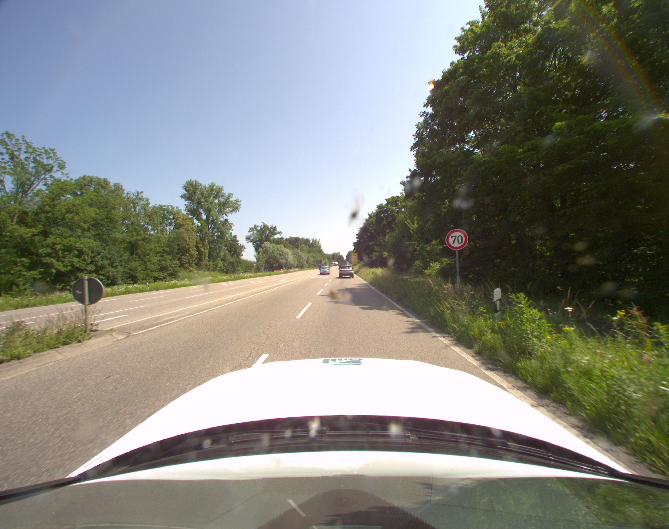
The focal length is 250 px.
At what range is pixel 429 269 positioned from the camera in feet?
100

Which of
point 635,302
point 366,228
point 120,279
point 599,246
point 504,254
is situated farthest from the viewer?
point 366,228

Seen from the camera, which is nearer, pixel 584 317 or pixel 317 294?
pixel 584 317

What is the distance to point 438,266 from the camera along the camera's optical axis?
92.0ft

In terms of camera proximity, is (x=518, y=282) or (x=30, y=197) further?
(x=30, y=197)

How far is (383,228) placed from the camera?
4886 cm

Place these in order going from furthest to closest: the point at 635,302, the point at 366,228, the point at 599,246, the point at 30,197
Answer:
1. the point at 366,228
2. the point at 30,197
3. the point at 599,246
4. the point at 635,302

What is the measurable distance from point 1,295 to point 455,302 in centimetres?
3728

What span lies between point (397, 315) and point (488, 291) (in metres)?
10.3

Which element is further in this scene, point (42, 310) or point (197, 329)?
point (42, 310)

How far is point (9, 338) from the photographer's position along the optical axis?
4.27 meters

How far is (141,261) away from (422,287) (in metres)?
49.8

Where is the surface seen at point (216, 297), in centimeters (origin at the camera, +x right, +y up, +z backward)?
(-704, -197, -1440)

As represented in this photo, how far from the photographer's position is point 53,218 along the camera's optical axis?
27612 millimetres

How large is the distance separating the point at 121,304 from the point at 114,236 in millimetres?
24826

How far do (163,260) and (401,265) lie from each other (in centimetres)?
4234

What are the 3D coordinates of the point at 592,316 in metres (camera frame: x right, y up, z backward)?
(7.91, -1.63, -7.81)

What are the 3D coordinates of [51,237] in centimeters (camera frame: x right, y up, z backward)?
(-2843, 249, -2470)

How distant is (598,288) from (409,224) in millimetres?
27245

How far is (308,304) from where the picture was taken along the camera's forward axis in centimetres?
1012

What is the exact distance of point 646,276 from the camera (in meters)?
7.41

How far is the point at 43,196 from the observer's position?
78.2 ft

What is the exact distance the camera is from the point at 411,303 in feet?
28.7
